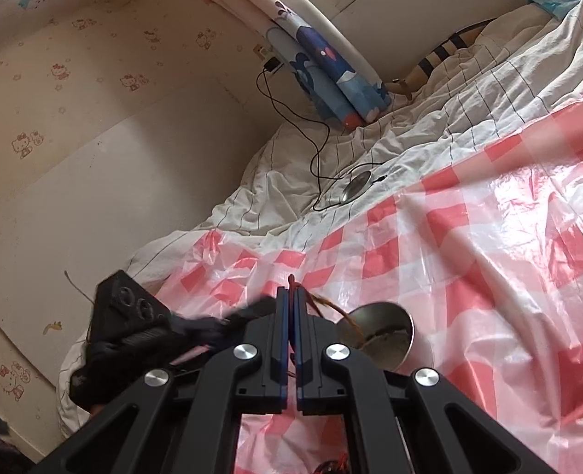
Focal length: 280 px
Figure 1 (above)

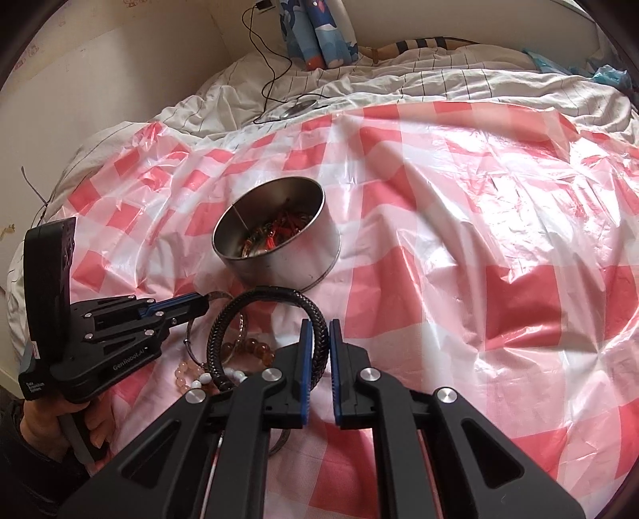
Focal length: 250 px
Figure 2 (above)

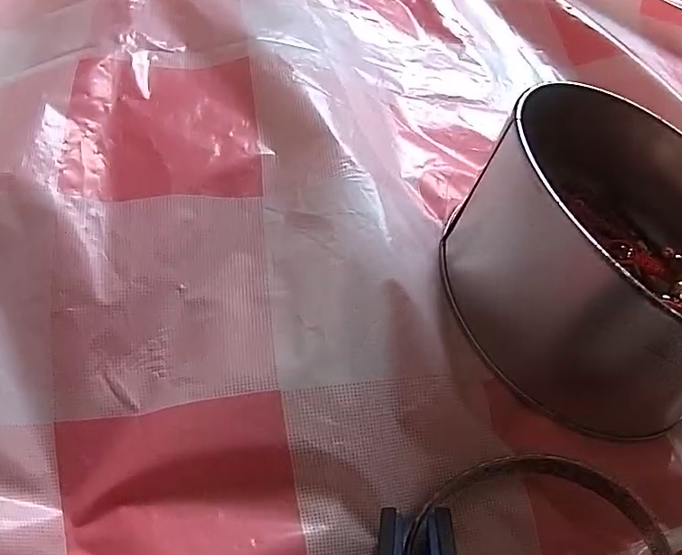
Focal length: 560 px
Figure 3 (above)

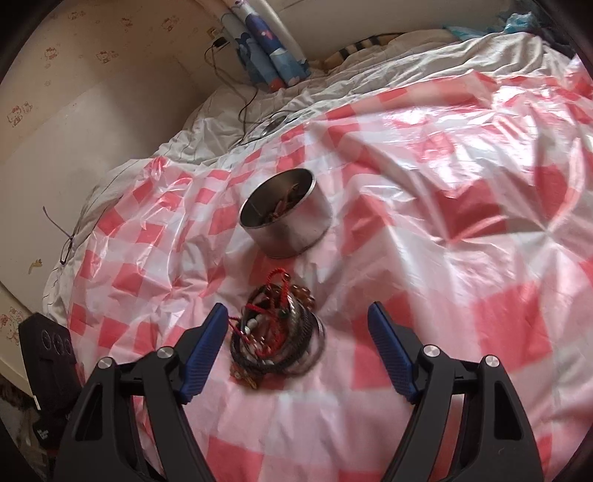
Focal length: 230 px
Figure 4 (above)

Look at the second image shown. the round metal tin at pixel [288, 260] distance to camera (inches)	6.3
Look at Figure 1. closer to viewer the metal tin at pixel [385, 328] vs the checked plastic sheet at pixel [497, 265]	checked plastic sheet
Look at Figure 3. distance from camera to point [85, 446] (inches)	4.5
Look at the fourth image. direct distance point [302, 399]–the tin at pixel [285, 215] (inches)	6.1
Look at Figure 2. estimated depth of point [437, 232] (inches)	6.5
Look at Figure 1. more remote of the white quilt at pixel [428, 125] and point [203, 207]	point [203, 207]
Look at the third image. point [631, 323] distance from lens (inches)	4.2
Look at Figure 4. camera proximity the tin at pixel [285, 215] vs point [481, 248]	point [481, 248]
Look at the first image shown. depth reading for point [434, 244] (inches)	12.0
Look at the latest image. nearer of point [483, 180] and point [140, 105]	point [483, 180]
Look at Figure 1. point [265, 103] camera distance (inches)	46.4
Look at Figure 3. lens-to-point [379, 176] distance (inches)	6.5
